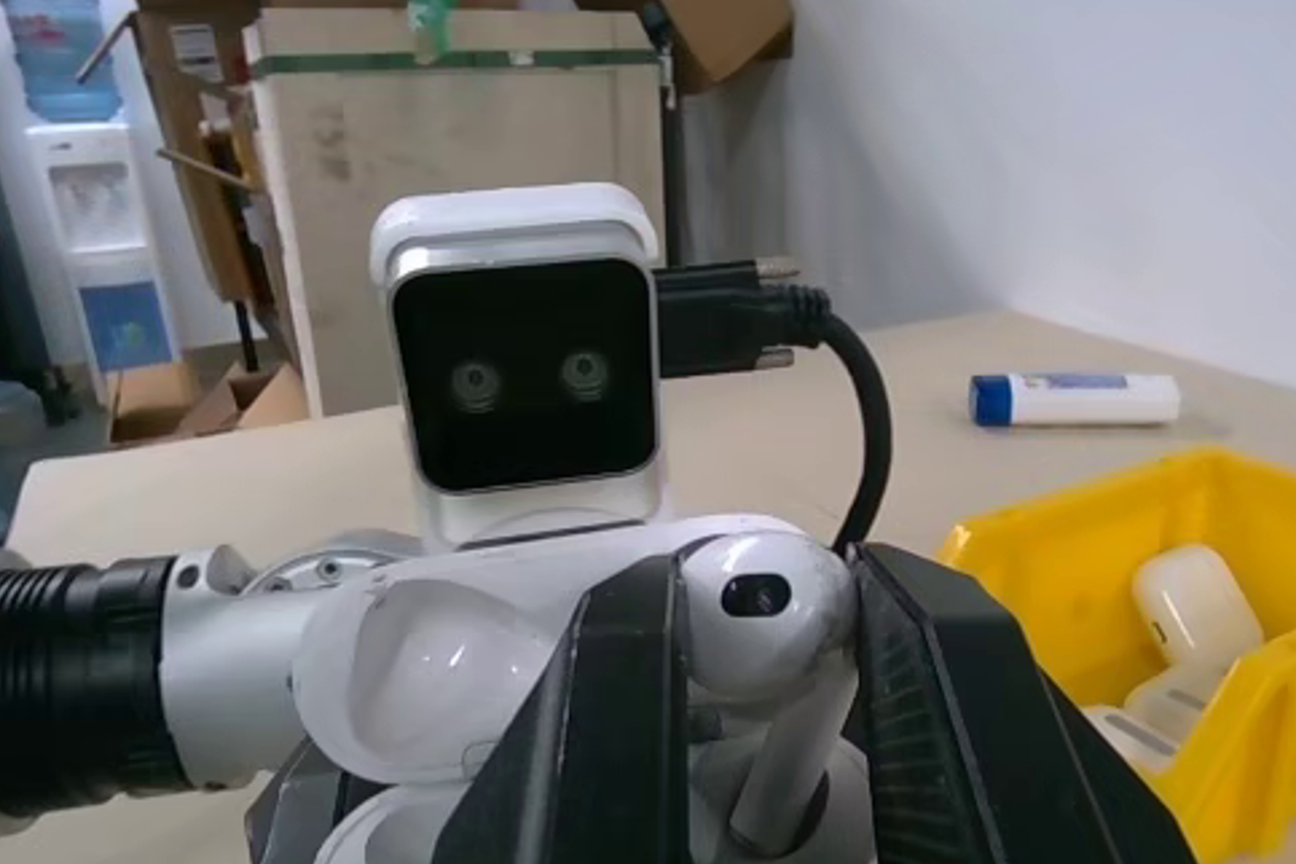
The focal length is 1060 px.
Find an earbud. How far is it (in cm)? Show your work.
Pixel: (768, 591)
Edges: (764, 532), (777, 692)
Apparent size = √((777 - 764)² + (692 - 532)²) = 161 px
True size ≈ 1.5 cm
Depth = focal length × true size / apparent size = 1060 × 1.5 / 161 = 9.9 cm
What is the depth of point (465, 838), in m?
0.065
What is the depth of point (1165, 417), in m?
0.642
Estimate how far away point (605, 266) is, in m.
0.160
